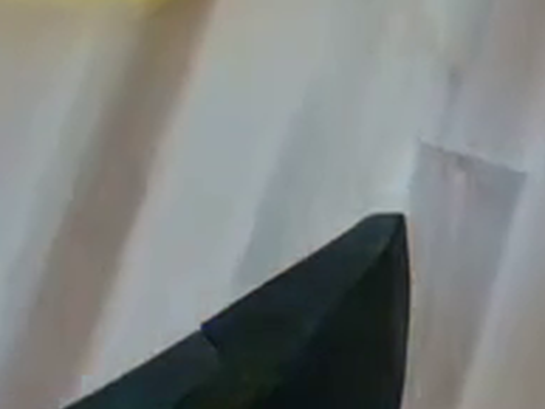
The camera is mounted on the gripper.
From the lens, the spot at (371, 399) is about 91 millimetres away.
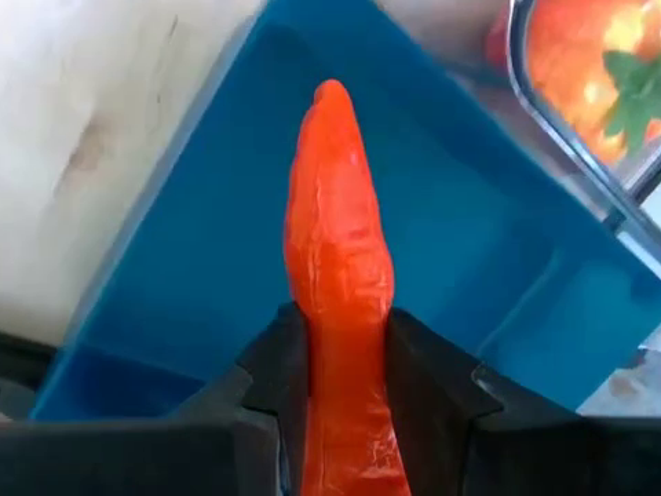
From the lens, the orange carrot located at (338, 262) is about 97 millimetres away.
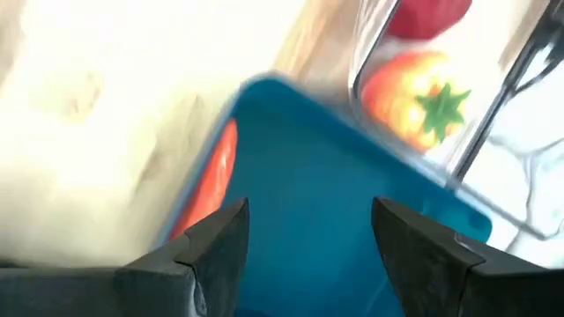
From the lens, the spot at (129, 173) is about 203 millimetres away.
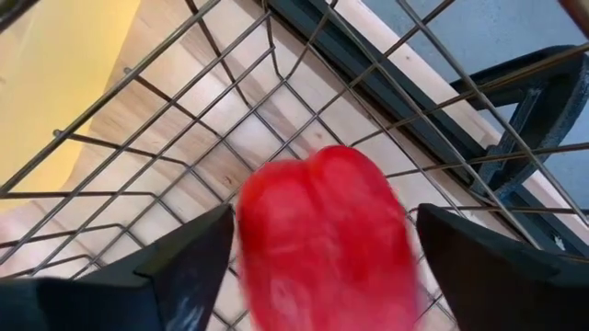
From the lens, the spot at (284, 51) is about 180 millimetres away.
